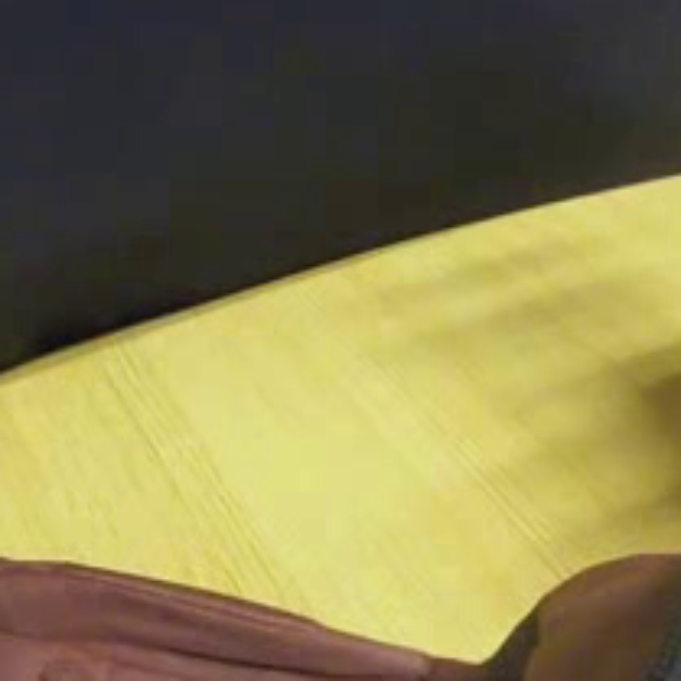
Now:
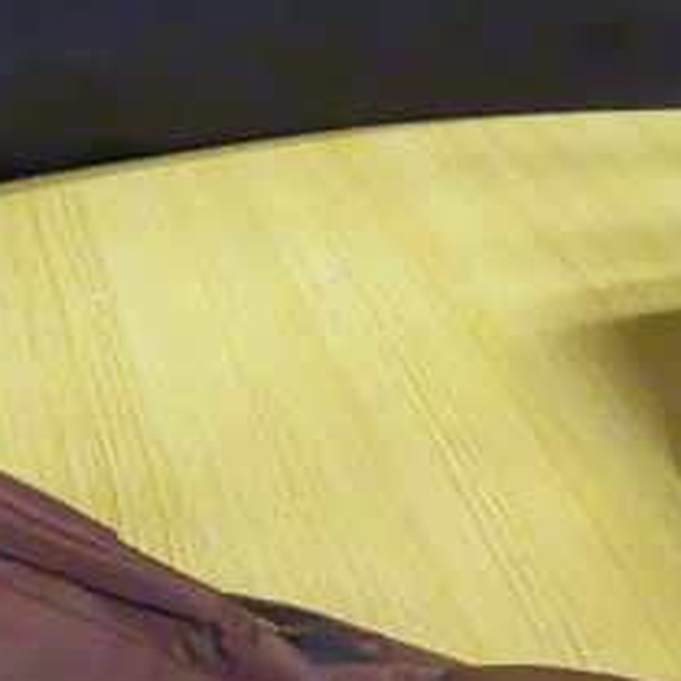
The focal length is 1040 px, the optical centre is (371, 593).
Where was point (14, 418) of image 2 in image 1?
[145, 556]
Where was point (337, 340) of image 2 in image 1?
[407, 446]
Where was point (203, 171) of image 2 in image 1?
[244, 310]
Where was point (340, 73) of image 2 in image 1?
[348, 205]
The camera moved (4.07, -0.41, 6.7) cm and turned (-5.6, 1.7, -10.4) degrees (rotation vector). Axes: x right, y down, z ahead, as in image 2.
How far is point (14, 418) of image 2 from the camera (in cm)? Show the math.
Same point in image 1: (145, 556)
Lens distortion: too large to triangulate
Estimated depth: about 44.4 cm
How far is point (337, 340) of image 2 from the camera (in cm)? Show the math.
Same point in image 1: (407, 446)
Lens distortion: too large to triangulate
Estimated depth: about 48.9 cm
